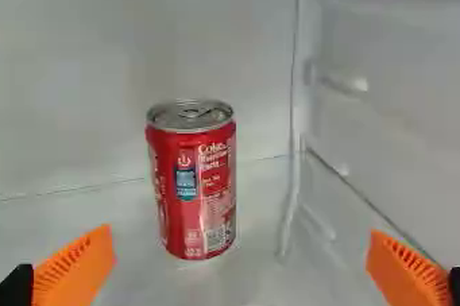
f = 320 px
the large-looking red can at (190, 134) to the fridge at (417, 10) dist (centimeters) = 17.1
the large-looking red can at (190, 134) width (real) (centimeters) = 5.1
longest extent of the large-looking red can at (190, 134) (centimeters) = 10.8
